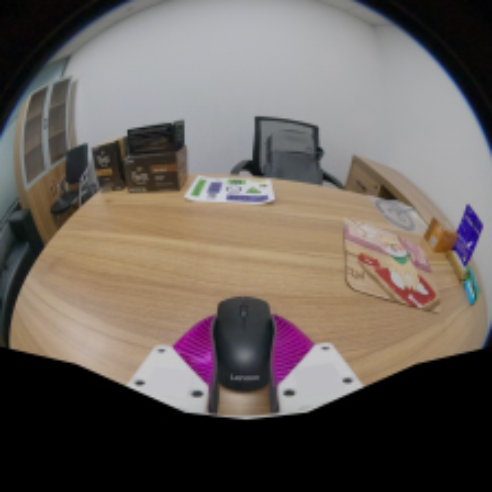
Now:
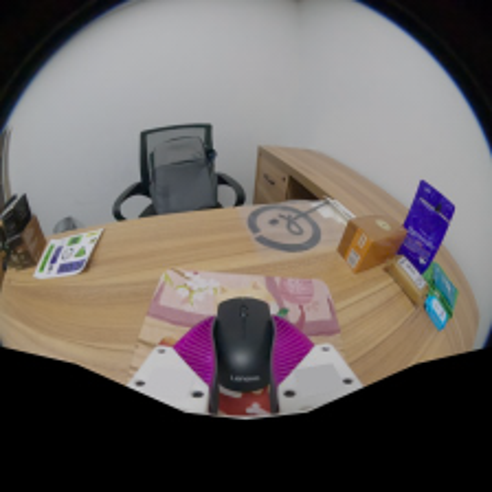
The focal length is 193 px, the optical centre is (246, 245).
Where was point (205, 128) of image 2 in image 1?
[313, 128]
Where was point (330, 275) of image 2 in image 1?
[423, 247]
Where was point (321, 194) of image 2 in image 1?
[407, 203]
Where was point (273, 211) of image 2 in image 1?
[388, 204]
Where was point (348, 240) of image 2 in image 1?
[431, 228]
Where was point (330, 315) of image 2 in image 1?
[427, 264]
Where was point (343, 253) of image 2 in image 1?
[427, 237]
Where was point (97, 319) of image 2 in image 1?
[303, 235]
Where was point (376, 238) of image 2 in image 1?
[445, 229]
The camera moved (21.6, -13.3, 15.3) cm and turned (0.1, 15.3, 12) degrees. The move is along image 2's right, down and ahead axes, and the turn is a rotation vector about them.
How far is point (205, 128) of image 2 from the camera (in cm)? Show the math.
In image 1: (313, 128)
Lens distortion: too large to triangulate
Depth by eye ≈ 92.4 cm
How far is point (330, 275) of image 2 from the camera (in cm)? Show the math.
In image 1: (423, 247)
Lens distortion: too large to triangulate
Depth by eye ≈ 30.0 cm
